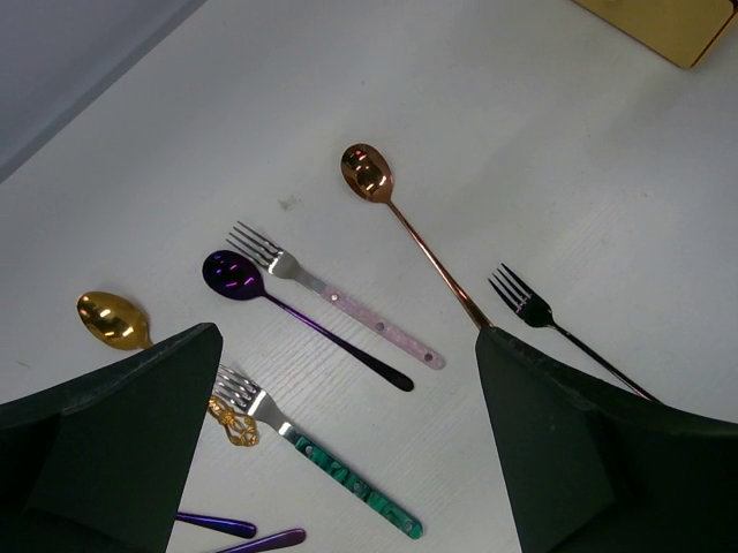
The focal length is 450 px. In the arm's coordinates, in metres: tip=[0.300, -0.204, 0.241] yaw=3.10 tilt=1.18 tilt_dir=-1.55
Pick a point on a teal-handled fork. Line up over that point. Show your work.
Teal-handled fork: pixel (346, 478)
Spot straight below the gripper: (400, 383)
Gap right in the image ≈ -0.042 m
Gap up in the image ≈ -0.072 m
Image right, in the arm's axes = (cos(yaw), sin(yaw)) = (cos(3.10), sin(3.10)) = (-0.999, 0.042)
Image up, in the arm's axes = (-sin(yaw), cos(yaw)) = (-0.042, -0.999)
Move = gap right * image right + gap up * image up = -0.042 * (-0.999, 0.042) + (-0.072) * (-0.042, -0.999) = (0.045, 0.070) m
New position = tip + move = (0.300, -0.204) + (0.045, 0.070) = (0.345, -0.134) m
Distance to move = sqrt(0.045^2 + 0.070^2) = 0.083 m
Lined up before the move (within 0.02 m)? 0.083 >= 0.02, so no
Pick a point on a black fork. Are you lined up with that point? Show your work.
Black fork: pixel (525, 302)
Spot straight below the gripper: (400, 383)
Gap right in the image ≈ 0.101 m
Gap up in the image ≈ 0.062 m
Image right, in the arm's axes = (cos(yaw), sin(yaw)) = (cos(3.10), sin(3.10)) = (-0.999, 0.042)
Image up, in the arm's axes = (-sin(yaw), cos(yaw)) = (-0.042, -0.999)
Move = gap right * image right + gap up * image up = 0.101 * (-0.999, 0.042) + 0.062 * (-0.042, -0.999) = (-0.104, -0.058) m
New position = tip + move = (0.300, -0.204) + (-0.104, -0.058) = (0.196, -0.262) m
Distance to move = sqrt((-0.104)^2 + (-0.058)^2) = 0.119 m
Lined up (within 0.02 m)? 0.119 >= 0.02, so no
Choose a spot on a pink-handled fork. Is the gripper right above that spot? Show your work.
Pink-handled fork: pixel (346, 309)
Spot straight below the gripper: (400, 383)
Gap right in the image ≈ -0.044 m
Gap up in the image ≈ 0.061 m
Image right, in the arm's axes = (cos(yaw), sin(yaw)) = (cos(3.10), sin(3.10)) = (-0.999, 0.042)
Image up, in the arm's axes = (-sin(yaw), cos(yaw)) = (-0.042, -0.999)
Move = gap right * image right + gap up * image up = -0.044 * (-0.999, 0.042) + 0.061 * (-0.042, -0.999) = (0.041, -0.063) m
New position = tip + move = (0.300, -0.204) + (0.041, -0.063) = (0.341, -0.267) m
Distance to move = sqrt(0.041^2 + (-0.063)^2) = 0.075 m
Lined up (within 0.02 m)? 0.075 >= 0.02, so no
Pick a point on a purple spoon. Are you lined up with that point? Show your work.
Purple spoon: pixel (236, 274)
Spot straight below the gripper: (400, 383)
Gap right in the image ≈ -0.137 m
Gap up in the image ≈ 0.091 m
Image right, in the arm's axes = (cos(yaw), sin(yaw)) = (cos(3.10), sin(3.10)) = (-0.999, 0.042)
Image up, in the arm's axes = (-sin(yaw), cos(yaw)) = (-0.042, -0.999)
Move = gap right * image right + gap up * image up = -0.137 * (-0.999, 0.042) + 0.091 * (-0.042, -0.999) = (0.133, -0.097) m
New position = tip + move = (0.300, -0.204) + (0.133, -0.097) = (0.433, -0.301) m
Distance to move = sqrt(0.133^2 + (-0.097)^2) = 0.165 m
Lined up (within 0.02 m)? 0.165 >= 0.02, so no
